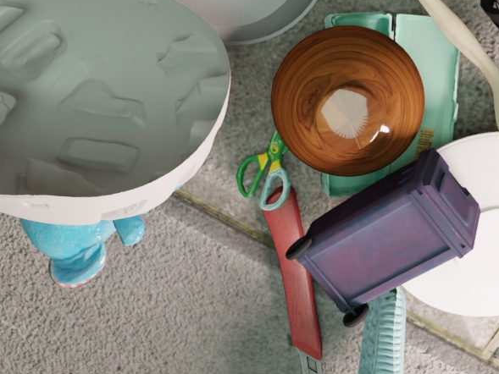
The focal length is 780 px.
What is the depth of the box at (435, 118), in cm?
77.3
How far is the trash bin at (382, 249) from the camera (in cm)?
72.8
